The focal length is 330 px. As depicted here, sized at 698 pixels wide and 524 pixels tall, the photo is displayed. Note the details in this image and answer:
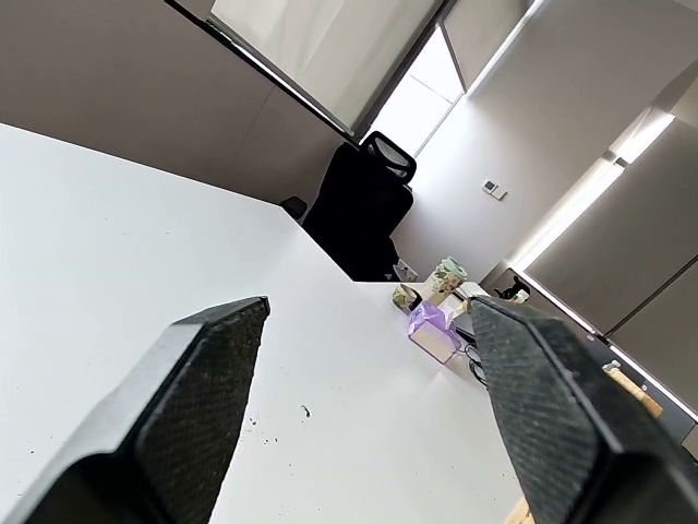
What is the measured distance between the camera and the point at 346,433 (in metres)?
0.353

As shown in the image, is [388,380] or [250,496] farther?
[388,380]

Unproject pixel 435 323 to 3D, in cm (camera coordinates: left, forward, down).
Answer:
(-15.4, 67.6, 8.1)

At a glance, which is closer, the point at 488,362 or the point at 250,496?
the point at 488,362

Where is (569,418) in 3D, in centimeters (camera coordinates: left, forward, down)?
(-3.4, 5.5, 2.2)

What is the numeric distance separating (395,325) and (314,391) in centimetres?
33.9

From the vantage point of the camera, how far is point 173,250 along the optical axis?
1.337ft

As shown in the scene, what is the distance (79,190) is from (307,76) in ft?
4.422

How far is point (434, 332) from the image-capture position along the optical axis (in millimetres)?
670

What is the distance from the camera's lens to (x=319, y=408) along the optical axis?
354mm

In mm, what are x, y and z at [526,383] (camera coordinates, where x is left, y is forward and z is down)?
(-34, 68, 20)

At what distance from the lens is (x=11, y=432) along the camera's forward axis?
183 millimetres

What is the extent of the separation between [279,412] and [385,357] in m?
0.255

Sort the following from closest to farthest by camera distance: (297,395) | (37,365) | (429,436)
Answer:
(37,365)
(297,395)
(429,436)

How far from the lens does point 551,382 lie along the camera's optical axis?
0.197 feet

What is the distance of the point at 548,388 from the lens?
6.1 cm

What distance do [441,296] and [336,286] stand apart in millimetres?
372

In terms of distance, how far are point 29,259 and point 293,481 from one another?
0.287 m

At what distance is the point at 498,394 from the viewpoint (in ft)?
0.265

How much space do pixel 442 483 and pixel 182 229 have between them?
1.518 ft

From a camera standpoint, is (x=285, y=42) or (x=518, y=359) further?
(x=285, y=42)

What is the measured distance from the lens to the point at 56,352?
0.233 m

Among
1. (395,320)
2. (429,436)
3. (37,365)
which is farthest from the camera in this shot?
(395,320)
